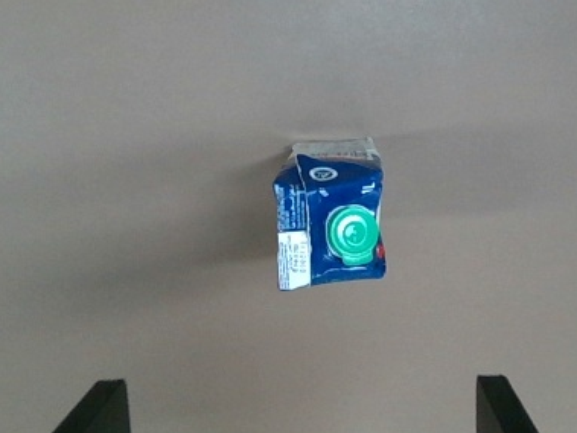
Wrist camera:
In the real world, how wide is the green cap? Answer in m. Approx. 0.031 m
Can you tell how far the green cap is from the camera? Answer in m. Approx. 0.362 m
